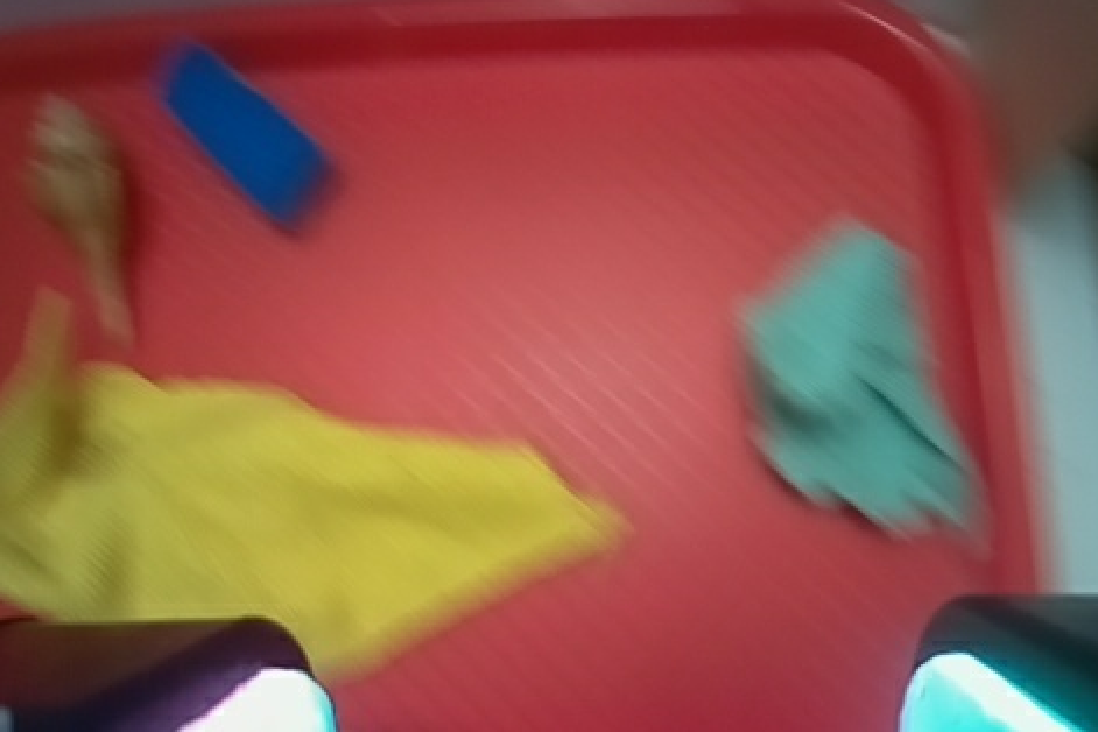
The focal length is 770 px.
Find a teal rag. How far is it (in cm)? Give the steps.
Position in the image: (854, 427)
Edge pixels: (758, 418), (927, 366)
Apparent size = sqrt((927 - 758)**2 + (418 - 366)**2) = 177 px
Actual size ~ 5.7 cm
Depth = focal length * actual size / apparent size = 770 * 5.7 / 177 = 24.8 cm
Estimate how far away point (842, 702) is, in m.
0.231
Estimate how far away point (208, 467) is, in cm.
22.9
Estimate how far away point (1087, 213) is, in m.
0.256
